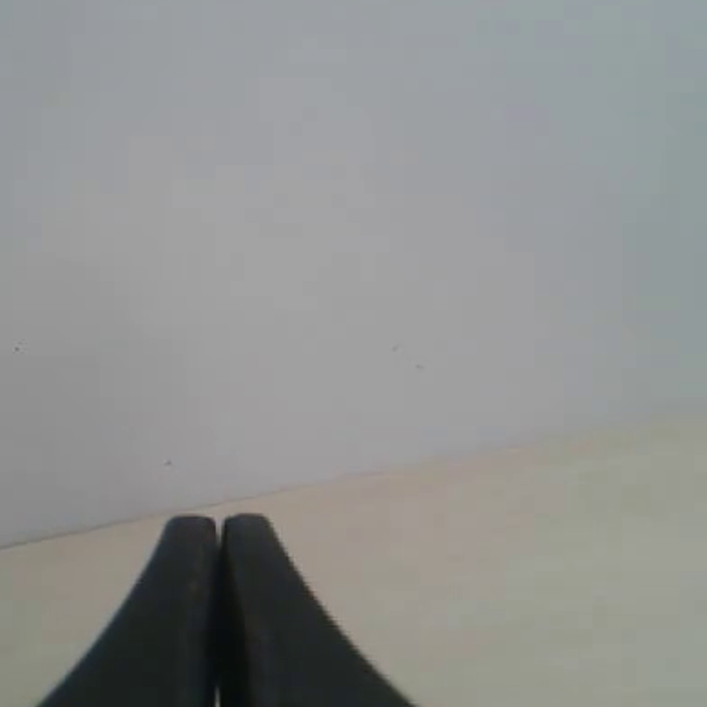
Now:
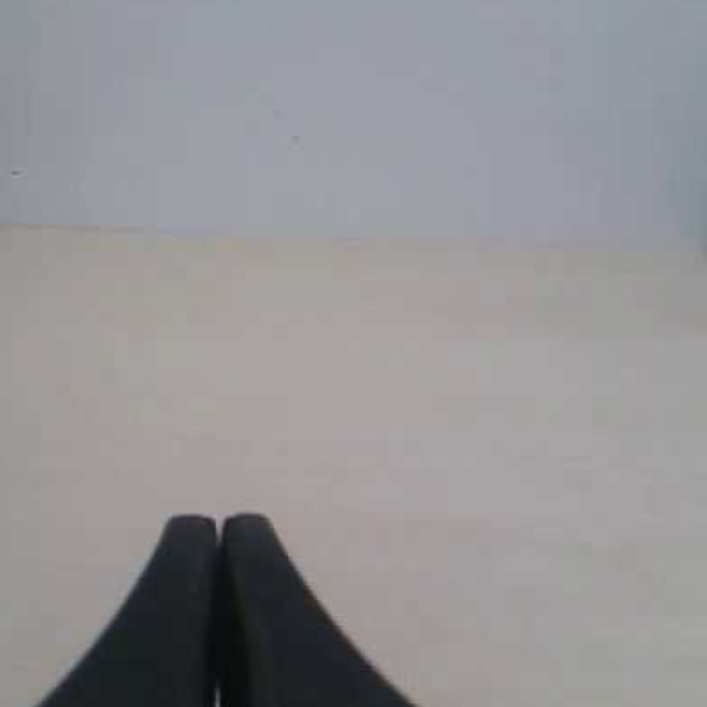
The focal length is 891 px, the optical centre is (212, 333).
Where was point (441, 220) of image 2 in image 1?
[593, 408]
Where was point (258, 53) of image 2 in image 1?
[363, 305]
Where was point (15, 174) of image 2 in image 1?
[172, 466]
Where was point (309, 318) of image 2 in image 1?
[484, 543]
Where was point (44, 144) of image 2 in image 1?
[192, 432]
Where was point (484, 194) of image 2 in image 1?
[629, 373]
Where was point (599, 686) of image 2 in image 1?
out of view
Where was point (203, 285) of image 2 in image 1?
[370, 532]
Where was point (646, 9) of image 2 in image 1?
out of view
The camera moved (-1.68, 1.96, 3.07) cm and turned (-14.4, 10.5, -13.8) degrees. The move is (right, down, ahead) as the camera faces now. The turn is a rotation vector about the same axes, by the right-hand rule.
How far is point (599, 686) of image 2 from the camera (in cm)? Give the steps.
Match in image 1: out of view, so can't triangulate
Depth ≈ 33.7 cm
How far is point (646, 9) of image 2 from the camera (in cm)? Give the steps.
Match in image 1: out of view, so can't triangulate
Depth ≈ 59.0 cm
